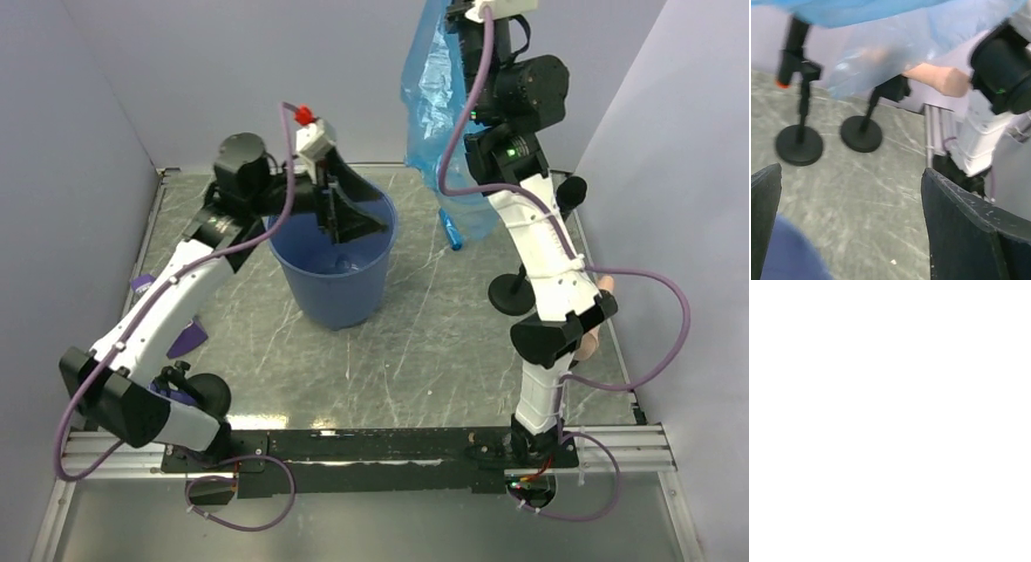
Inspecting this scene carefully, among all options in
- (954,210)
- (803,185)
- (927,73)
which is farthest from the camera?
(803,185)

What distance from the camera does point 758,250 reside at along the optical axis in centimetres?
11.3

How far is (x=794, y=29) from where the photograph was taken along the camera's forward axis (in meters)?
0.444

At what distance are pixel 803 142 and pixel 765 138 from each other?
0.282 feet

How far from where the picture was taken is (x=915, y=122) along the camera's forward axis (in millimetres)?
812

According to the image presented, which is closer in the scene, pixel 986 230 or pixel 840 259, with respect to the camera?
pixel 986 230

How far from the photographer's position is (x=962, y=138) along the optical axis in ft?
1.690

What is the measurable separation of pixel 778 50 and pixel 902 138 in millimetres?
407

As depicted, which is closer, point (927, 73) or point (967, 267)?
point (967, 267)

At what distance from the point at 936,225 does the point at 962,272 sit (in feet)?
0.103

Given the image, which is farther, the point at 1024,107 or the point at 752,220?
the point at 1024,107

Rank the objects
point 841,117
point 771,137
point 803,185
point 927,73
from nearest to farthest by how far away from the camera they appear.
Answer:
point 927,73 → point 803,185 → point 771,137 → point 841,117

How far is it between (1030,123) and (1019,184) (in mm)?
191

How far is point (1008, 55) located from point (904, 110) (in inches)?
19.63

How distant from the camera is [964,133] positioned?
1.640 feet

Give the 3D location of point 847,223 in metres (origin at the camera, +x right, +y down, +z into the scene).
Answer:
(-0.086, 0.164, 0.562)

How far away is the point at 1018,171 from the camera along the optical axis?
812 mm

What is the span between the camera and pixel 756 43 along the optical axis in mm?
733

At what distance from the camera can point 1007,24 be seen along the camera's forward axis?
353mm

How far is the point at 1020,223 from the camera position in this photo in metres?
0.084

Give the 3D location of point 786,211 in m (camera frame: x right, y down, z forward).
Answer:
(-0.200, 0.136, 0.537)

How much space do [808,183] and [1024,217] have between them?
20.13 inches

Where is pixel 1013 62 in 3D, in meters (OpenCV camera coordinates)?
(0.137, -0.088, 0.339)
